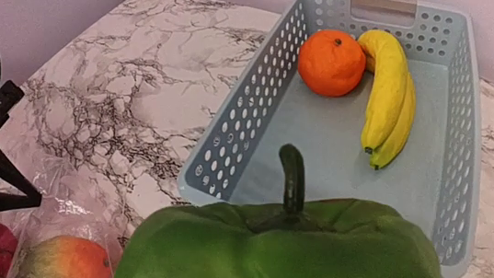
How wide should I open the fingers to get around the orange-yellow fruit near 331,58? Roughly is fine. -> 0.07 m
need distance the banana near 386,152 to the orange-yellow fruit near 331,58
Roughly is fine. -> 0.11 m
